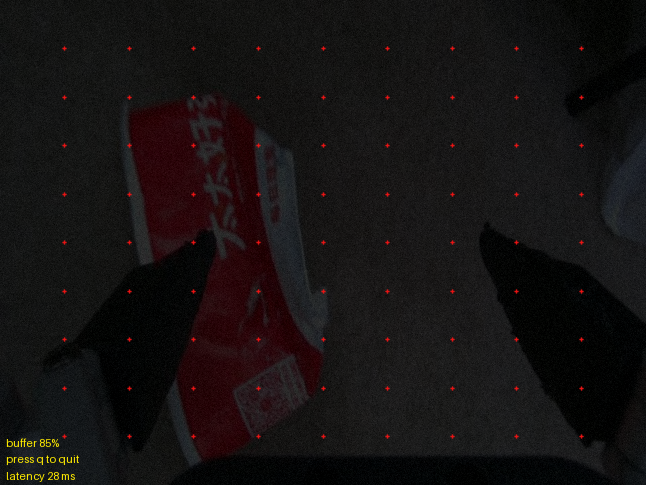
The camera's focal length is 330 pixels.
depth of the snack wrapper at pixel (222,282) 7.3 in from the camera.
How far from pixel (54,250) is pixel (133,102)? They're about 3.2 in apart.
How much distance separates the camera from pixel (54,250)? About 6.8 in.
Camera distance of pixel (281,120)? Roughly 9.8 in from the viewpoint.
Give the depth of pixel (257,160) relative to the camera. 6.8 in, roughly.
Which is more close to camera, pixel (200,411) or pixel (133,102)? Pixel (200,411) is in front.
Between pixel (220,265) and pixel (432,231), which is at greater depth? My answer is pixel (432,231).
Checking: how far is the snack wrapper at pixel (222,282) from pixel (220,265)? Around 0.3 in, point to point.
